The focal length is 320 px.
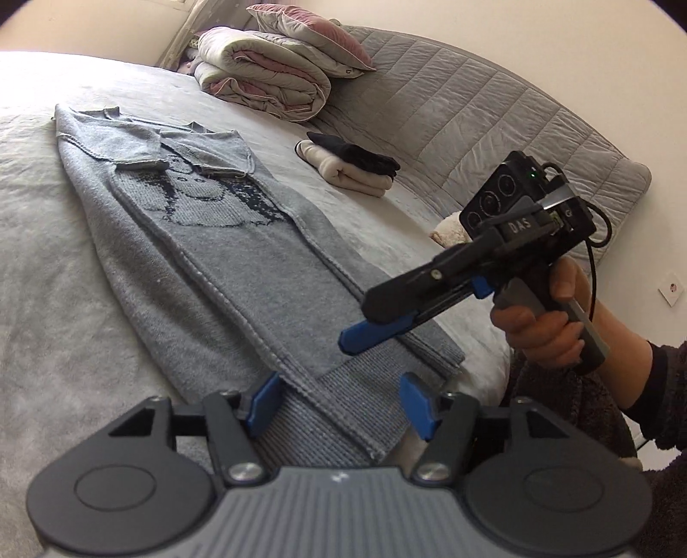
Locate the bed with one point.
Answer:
[56,300]

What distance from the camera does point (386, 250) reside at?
1.450ft

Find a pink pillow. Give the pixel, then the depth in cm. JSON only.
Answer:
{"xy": [309, 30], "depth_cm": 83.0}

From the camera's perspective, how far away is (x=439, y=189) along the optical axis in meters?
0.929

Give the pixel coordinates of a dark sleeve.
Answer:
(661,386)

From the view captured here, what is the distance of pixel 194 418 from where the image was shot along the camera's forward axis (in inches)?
3.42

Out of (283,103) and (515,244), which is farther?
(283,103)

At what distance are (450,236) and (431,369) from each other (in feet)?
1.668

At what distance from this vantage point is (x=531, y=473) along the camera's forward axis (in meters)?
0.053

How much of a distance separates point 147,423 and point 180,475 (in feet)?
0.114

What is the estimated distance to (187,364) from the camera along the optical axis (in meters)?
0.137

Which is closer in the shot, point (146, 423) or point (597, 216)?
point (146, 423)

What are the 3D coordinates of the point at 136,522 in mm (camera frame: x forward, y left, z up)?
(38, 36, -39)

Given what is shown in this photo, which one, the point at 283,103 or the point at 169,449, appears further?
the point at 283,103

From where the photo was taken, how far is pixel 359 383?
0.642 ft

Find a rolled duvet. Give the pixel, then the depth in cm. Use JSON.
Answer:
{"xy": [262, 72], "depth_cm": 88.5}

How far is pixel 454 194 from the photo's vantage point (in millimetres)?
901

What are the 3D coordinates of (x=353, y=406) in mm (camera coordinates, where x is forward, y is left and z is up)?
(175, -8, -59)

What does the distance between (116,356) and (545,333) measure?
27.4 cm

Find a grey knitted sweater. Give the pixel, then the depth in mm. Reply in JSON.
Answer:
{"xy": [241, 266], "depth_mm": 225}

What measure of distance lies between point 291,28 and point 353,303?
123.9 cm

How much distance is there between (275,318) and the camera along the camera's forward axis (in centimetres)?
20.3

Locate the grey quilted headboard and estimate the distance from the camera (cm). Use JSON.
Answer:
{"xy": [472, 115], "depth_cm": 88.2}
